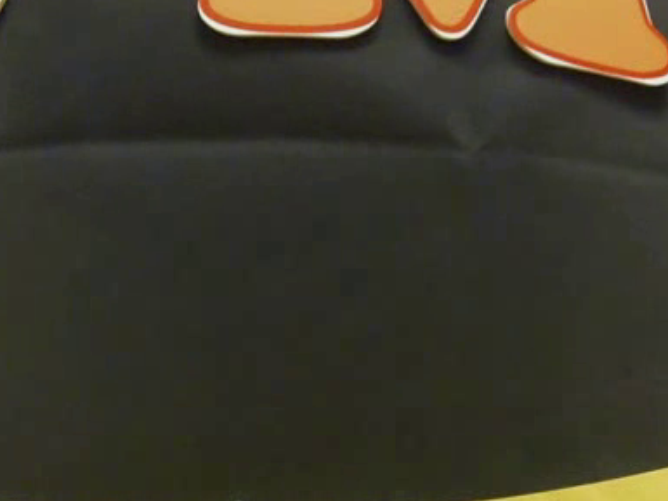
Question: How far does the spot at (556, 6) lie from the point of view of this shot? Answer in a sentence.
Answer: The spot at (556, 6) sits about 385 millimetres away.

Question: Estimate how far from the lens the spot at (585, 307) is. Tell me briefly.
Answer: 425 millimetres, roughly.

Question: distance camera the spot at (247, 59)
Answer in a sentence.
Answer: I'd estimate 372 millimetres.

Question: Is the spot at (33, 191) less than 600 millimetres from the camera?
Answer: Yes.

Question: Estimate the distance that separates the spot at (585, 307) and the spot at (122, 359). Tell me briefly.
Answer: Around 371 millimetres, point to point.

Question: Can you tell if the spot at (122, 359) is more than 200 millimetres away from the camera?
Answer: Yes.

